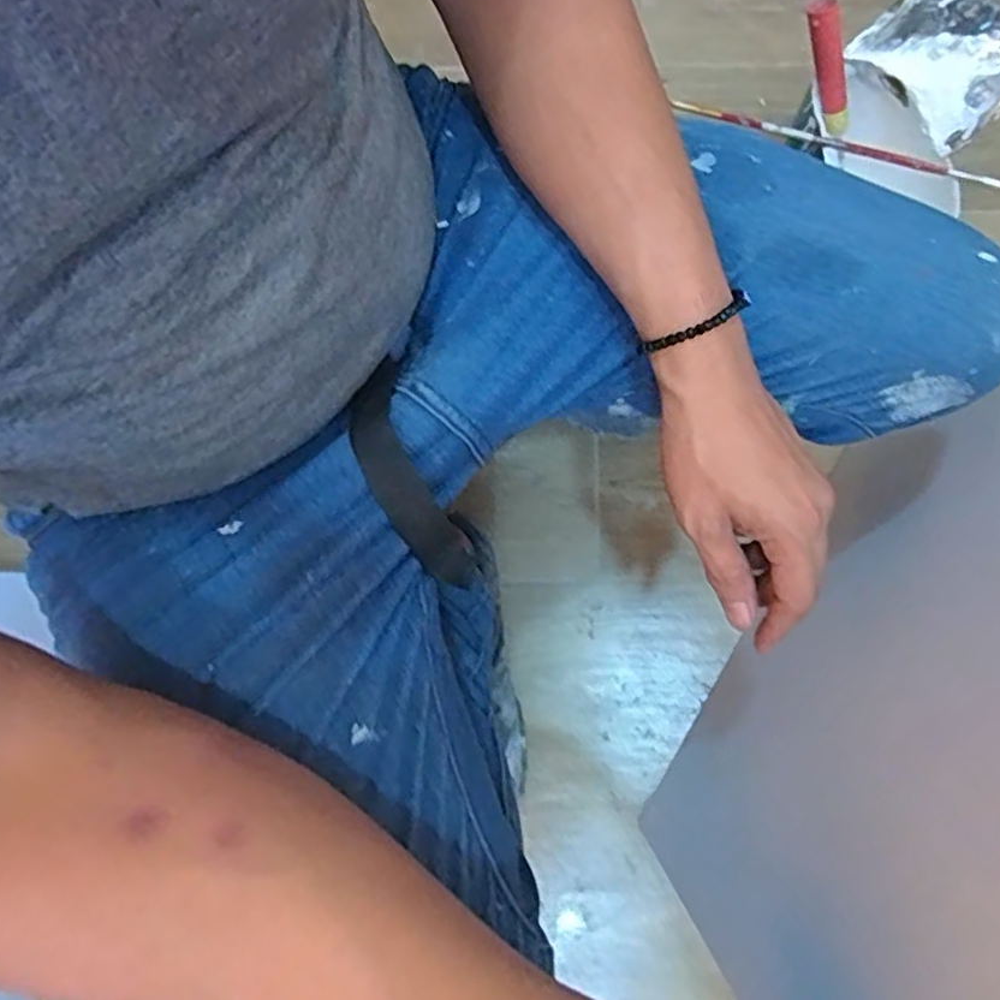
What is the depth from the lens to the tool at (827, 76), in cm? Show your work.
Edge pixels: (821, 0), (840, 138)
True size across the line of sight ≈ 12.5 cm
Apparent size = √((840 - 821)² + (138 - 0)²) = 139 px
Focal length ≈ 750 px
Distance = focal length · true size / apparent size = 750 · 12.5 / 139 = 67.4 cm
